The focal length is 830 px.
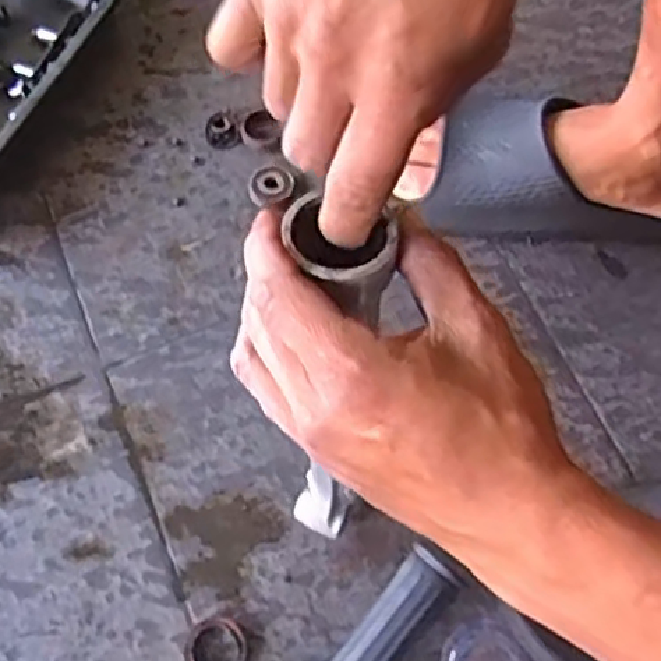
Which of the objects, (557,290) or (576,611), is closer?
(576,611)

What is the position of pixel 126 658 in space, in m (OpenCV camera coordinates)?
(-0.126, 0.198, 0.512)

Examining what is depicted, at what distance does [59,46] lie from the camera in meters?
0.636

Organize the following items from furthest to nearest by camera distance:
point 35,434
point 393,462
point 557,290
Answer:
point 557,290, point 35,434, point 393,462

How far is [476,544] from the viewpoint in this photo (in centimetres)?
30.4

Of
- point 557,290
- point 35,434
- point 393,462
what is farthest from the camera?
point 557,290

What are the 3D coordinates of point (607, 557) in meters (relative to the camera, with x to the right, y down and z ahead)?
(0.089, 0.073, 0.288)

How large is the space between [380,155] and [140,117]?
42.5cm

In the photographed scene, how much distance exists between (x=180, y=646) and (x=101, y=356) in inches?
7.74

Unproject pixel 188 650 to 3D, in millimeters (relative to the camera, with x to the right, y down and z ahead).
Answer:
(-87, 190, 508)

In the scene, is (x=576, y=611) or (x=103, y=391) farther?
(x=103, y=391)

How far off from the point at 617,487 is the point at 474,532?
0.305 m

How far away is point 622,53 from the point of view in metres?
0.694

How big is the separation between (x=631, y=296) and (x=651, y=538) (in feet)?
1.171

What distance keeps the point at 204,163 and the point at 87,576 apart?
0.310 metres

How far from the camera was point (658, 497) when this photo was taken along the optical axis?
53.5 cm

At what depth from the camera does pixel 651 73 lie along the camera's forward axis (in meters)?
0.514

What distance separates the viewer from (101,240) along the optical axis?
1.986ft

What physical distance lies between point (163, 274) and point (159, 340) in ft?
0.172

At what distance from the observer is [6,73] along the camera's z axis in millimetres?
627

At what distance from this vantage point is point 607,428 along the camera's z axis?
22.99 inches

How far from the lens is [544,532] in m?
0.293

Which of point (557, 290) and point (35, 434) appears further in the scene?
point (557, 290)
